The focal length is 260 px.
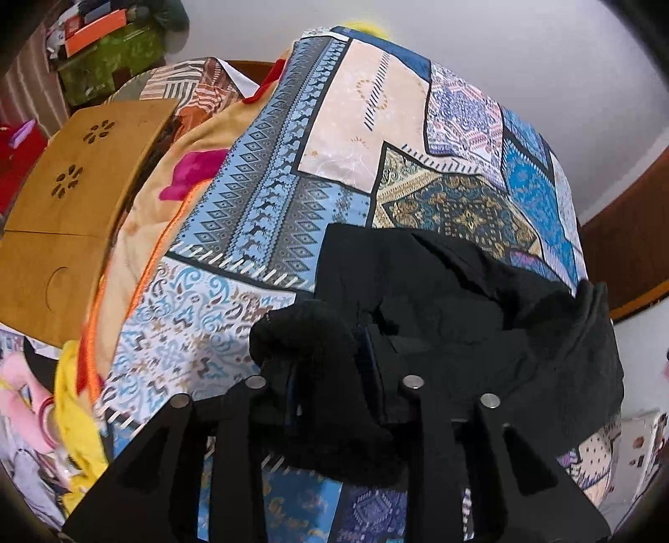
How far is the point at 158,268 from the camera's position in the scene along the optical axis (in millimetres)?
176

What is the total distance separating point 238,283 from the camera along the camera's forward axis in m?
0.20

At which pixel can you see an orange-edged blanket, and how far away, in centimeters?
(138, 234), 22.2 centimeters

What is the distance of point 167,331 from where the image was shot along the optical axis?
148 mm

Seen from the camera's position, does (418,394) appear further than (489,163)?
No

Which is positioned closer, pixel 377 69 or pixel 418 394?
pixel 418 394

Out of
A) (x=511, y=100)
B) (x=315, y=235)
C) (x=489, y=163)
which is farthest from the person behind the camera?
(x=511, y=100)

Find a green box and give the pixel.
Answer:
(113,59)

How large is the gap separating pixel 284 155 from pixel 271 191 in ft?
0.16

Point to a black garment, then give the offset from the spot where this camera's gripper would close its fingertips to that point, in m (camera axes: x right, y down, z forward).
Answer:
(460, 301), offset (0.104, -0.008, 0.063)

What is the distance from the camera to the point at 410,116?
0.32 metres

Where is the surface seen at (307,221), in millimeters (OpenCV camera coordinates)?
(-27, -47, 244)

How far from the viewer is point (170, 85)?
0.44 m

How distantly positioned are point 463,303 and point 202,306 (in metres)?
0.20

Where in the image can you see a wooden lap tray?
(71, 184)

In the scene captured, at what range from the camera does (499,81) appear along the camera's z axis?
748 mm

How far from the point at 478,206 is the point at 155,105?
611mm

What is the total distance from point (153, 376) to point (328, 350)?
0.409ft

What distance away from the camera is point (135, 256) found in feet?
0.66

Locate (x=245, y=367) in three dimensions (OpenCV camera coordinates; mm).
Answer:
(-61, 67, 158)

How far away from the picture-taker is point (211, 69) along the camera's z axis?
17.90 inches

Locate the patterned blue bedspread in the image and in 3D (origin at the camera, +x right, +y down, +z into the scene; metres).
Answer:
(293, 176), at (-0.045, -0.100, 0.260)
